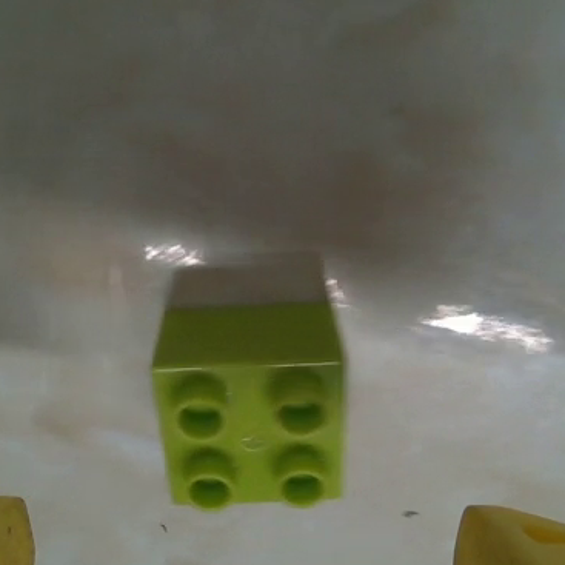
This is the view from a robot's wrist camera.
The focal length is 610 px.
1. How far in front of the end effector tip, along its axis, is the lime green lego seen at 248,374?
1.3 cm.
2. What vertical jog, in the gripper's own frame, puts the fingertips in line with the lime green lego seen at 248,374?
2.0 cm up.
